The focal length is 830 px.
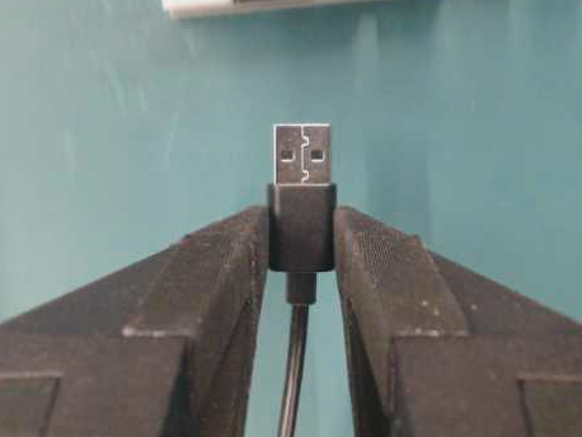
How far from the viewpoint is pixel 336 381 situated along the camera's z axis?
25.2 cm

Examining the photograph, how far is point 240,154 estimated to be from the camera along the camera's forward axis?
0.784 ft

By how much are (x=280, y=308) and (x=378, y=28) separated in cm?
8.6

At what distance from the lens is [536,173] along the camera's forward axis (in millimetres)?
244

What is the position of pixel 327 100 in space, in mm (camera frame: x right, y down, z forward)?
(10, -34, 238)

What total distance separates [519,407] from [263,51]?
174 mm

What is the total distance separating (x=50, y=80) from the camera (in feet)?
0.763

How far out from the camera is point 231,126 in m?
0.238

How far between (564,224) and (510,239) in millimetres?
17

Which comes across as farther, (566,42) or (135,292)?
(566,42)

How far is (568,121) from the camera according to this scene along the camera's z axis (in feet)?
0.796

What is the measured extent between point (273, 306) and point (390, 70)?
7.7 cm

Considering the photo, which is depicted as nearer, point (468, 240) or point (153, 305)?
point (153, 305)

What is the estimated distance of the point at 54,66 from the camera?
9.14 inches

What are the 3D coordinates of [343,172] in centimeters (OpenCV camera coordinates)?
(1.5, -1.4, 24.1)

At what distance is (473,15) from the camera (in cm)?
23.6

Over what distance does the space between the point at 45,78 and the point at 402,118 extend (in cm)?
10.2

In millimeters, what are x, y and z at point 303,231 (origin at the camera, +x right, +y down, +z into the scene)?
(2, 3, 166)

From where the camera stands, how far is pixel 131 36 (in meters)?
0.232

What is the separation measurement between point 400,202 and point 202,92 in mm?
66

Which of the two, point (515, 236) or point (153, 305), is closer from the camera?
point (153, 305)
